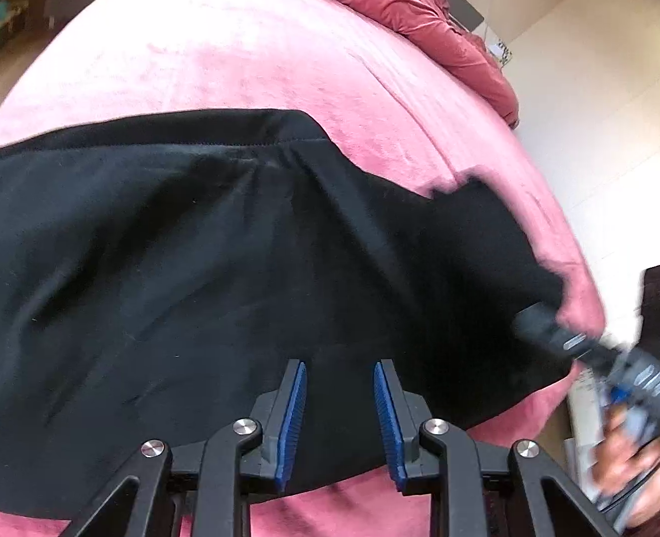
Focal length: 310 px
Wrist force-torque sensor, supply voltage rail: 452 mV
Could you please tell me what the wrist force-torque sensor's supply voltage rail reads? It reads 452 mV.
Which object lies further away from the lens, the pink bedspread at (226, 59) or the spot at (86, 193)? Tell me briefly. Farther: the pink bedspread at (226, 59)
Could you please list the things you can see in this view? I can see a black cloth, a pink covering, gripper jaws with blue pads, part of another gripper, a person's hand and a pale floor.
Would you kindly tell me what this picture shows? The picture shows a piece of black fabric lying on a soft pink surface, with a gripper's open jaws in front of it.
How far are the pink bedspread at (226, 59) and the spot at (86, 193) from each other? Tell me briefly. Roughly 223 millimeters in a straight line.
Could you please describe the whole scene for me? A black piece of fabric with a stitched edge is spread over a plush pink surface, and its right side is blurred as if moving. Two dark gripper jaws with blue pads reach in from the bottom, while a second dark device and part of a hand appear at the right. A pale floor is visible beyond the pink surface.
